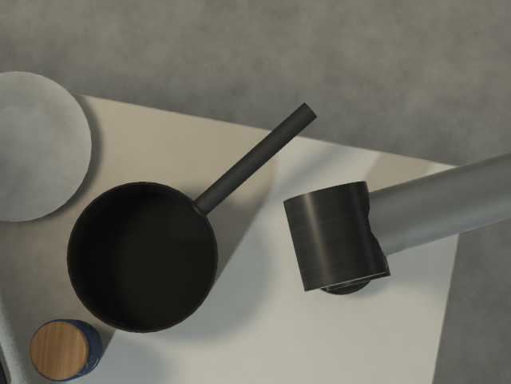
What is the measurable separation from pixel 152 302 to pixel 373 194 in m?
0.60

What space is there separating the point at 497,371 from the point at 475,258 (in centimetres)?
19.2

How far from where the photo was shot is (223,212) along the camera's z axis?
5.827ft

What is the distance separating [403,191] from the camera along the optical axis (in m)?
1.22

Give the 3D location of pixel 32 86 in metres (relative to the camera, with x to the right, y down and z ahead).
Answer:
(-0.265, -0.125, 1.770)

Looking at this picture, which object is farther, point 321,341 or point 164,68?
point 164,68

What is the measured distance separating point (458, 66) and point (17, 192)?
3.319 ft

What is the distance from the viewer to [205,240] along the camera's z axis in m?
1.77

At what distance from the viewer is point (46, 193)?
1.76 metres

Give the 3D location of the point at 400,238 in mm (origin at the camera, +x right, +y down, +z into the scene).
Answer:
(117, 37, 1210)

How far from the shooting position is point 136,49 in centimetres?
253.1

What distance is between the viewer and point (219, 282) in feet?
5.80

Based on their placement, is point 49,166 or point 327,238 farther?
point 49,166

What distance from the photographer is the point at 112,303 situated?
1761 millimetres

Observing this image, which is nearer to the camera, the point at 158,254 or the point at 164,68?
the point at 158,254

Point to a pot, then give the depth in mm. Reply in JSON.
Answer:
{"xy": [158, 243], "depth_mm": 1768}

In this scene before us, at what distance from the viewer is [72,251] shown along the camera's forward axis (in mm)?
1693

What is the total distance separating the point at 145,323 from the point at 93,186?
0.17 metres
